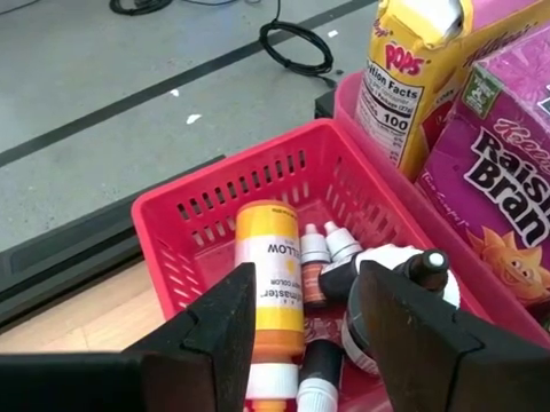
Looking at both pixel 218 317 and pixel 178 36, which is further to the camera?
pixel 178 36

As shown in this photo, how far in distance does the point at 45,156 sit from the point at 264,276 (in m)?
1.449

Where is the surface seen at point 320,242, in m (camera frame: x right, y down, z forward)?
(0.024, 0.019, 0.200)

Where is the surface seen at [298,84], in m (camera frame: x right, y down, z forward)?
(0.089, -0.463, 1.413)

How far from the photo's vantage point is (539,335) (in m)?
0.126

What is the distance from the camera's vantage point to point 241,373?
0.081 m

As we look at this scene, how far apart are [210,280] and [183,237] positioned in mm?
29

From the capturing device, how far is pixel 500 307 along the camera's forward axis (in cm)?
13.6

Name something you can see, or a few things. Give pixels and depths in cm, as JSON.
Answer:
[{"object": "orange-labelled bottle", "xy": [268, 269], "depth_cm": 17.5}]

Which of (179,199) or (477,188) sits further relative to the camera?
(179,199)

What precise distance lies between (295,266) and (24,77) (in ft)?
6.066

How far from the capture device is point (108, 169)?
1286 millimetres

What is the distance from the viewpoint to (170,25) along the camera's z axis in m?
1.651

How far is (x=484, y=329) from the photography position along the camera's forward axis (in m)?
0.066

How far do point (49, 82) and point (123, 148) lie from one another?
0.542m

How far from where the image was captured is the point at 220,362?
0.207 ft

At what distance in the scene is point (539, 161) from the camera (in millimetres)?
113
